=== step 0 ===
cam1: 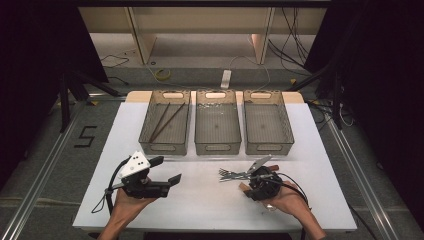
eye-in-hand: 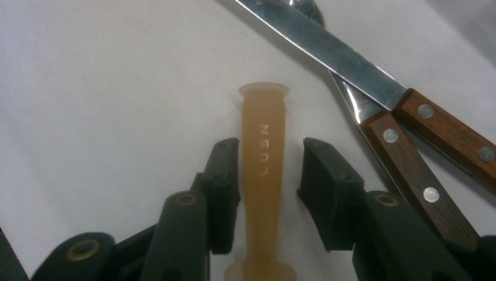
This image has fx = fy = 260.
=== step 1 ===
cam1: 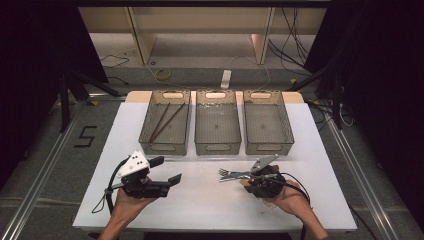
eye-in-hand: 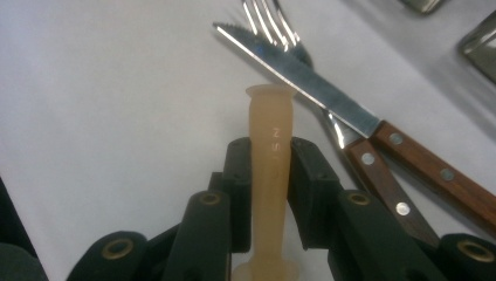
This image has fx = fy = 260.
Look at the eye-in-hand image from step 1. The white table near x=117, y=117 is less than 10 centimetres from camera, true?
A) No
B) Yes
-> A
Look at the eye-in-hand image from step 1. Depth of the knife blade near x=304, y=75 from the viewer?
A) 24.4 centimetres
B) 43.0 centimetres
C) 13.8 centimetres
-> C
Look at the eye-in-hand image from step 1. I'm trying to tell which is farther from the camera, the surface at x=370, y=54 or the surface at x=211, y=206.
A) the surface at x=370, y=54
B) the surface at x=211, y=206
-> A
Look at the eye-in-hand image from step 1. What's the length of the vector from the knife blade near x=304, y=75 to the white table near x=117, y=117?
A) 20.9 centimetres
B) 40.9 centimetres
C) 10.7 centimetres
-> C
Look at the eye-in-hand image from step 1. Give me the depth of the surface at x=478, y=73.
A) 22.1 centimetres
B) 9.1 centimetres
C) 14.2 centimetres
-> C
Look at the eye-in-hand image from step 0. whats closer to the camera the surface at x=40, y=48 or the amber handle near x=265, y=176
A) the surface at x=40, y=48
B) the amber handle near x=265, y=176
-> B
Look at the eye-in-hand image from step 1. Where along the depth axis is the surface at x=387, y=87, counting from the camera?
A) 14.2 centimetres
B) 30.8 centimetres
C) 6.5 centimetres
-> A
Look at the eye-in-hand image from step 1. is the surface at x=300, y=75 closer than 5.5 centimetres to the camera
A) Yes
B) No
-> B
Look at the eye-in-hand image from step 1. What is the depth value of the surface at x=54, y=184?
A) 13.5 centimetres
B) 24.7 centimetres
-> A
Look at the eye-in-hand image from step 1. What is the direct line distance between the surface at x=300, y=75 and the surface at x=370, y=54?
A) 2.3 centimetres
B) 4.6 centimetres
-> B
